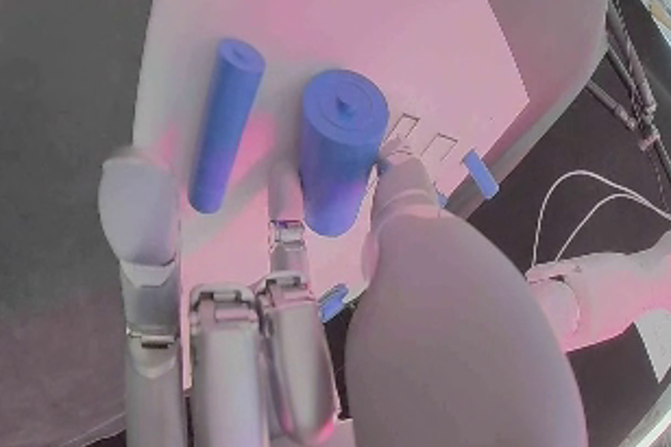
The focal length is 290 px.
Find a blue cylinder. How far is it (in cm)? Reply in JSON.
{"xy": [236, 68], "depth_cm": 6.7}
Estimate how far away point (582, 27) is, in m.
0.23
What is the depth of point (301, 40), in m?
0.09
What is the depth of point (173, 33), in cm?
6.0
